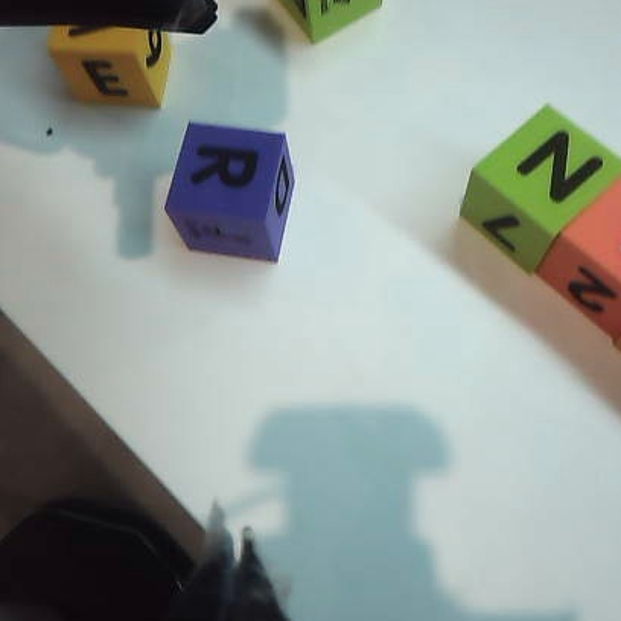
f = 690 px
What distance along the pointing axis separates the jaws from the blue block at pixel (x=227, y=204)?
~9.5in
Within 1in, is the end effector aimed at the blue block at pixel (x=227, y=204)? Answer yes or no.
No
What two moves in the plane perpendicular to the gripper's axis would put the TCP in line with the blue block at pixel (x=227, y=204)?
1.2in left, then 2.3in down
